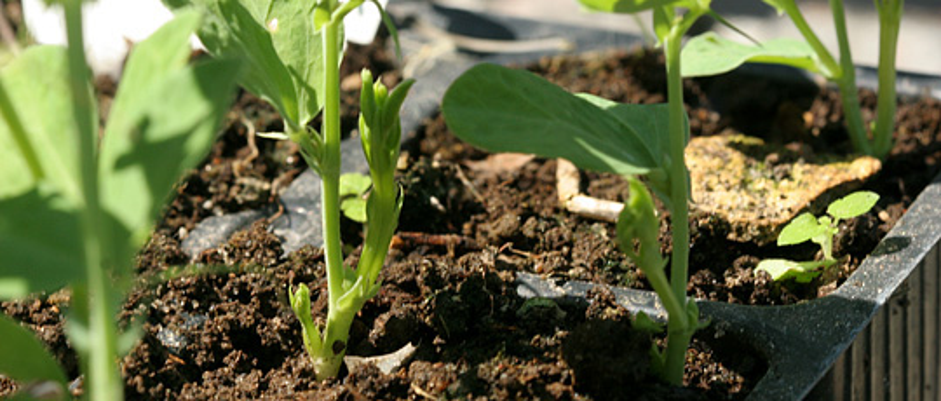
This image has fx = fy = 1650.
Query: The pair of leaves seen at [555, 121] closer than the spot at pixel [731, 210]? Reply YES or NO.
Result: YES
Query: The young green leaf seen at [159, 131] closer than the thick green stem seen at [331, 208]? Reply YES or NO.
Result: YES
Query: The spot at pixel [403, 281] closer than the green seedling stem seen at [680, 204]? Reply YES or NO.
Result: NO
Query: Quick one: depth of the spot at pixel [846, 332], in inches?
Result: 12.9 in
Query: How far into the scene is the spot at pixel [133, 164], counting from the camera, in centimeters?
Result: 23.5 cm
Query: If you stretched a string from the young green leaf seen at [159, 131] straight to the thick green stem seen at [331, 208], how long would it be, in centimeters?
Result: 7.9 cm
